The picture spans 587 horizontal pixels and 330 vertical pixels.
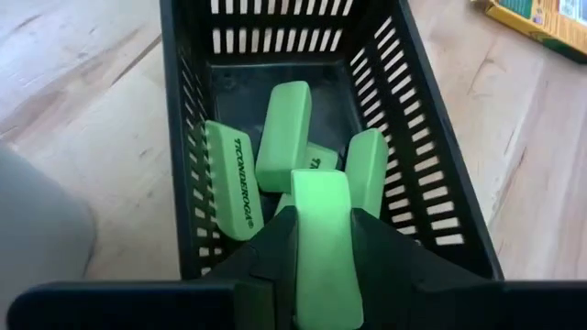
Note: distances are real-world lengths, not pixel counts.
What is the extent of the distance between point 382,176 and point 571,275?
0.145m

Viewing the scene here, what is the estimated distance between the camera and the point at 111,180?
0.142m

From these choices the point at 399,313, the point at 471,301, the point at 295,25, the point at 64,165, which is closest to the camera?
the point at 471,301

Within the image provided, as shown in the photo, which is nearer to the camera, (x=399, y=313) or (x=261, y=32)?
(x=399, y=313)

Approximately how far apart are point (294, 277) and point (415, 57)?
112 millimetres

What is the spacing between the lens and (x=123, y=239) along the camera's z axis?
136 mm

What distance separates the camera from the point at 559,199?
197 millimetres

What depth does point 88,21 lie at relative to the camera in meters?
0.163

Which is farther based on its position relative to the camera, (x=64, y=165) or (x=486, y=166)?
(x=486, y=166)

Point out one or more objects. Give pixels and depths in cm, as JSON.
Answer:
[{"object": "short bright green block", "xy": [321, 206], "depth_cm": 10.2}, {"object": "open black slatted basket", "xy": [179, 137], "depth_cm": 10.2}]

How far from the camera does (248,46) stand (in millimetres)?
166

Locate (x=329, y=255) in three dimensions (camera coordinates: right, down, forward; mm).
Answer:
(11, 28, 95)

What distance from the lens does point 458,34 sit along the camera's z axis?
223mm

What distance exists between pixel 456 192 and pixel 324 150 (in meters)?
0.066

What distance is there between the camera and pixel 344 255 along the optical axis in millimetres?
95

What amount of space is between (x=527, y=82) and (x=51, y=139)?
309 millimetres

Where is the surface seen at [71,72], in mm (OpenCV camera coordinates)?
(-117, -49, 153)

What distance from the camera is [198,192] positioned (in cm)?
11.2
